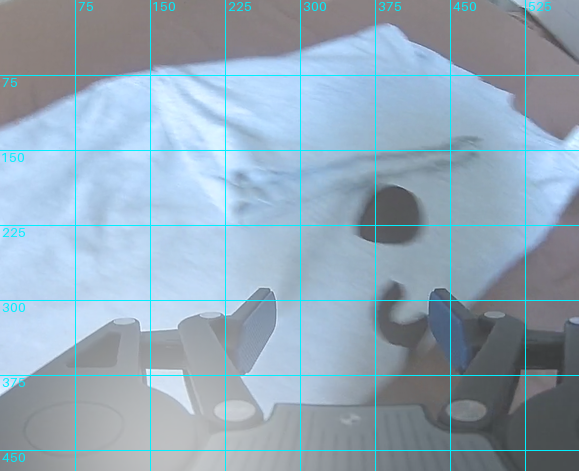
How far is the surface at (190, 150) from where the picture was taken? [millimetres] Looking through the camera, the surface at (190, 150) is about 229 mm away.
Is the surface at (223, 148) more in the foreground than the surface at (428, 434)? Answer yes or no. no
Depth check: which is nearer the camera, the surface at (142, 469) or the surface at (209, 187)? Out of the surface at (142, 469) and the surface at (209, 187), closest to the camera is the surface at (142, 469).
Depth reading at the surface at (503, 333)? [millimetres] The distance between the lens and the surface at (503, 333) is 87 mm.
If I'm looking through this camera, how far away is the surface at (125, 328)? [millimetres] From where the picture was taken, the surface at (125, 328) is about 98 mm away.
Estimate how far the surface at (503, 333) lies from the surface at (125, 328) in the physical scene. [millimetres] The vector from the surface at (125, 328) to the surface at (503, 333) has a length of 99 mm.
